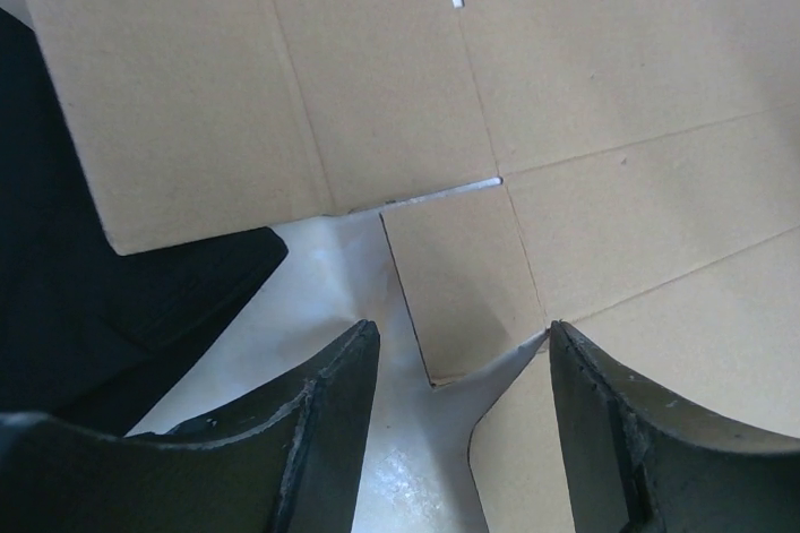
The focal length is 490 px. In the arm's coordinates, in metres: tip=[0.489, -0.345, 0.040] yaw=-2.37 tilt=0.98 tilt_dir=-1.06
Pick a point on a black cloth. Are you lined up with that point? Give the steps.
Black cloth: at (100, 321)
Spot straight below the gripper: (443, 331)
Gap right in the image ~ -0.093 m
Gap up in the image ~ 0.005 m
Image right, in the arm's axes = (cos(yaw), sin(yaw)) = (cos(-2.37), sin(-2.37)) = (-0.717, -0.697)
Image up, in the arm's axes = (-sin(yaw), cos(yaw)) = (0.697, -0.717)
Move = gap right * image right + gap up * image up = -0.093 * (-0.717, -0.697) + 0.005 * (0.697, -0.717) = (0.070, 0.061) m
New position = tip + move = (0.489, -0.345) + (0.070, 0.061) = (0.559, -0.284) m
Length of the move = sqrt(0.070**2 + 0.061**2) = 0.093 m
Lined up (within 0.02 m)? 0.093 >= 0.02, so no
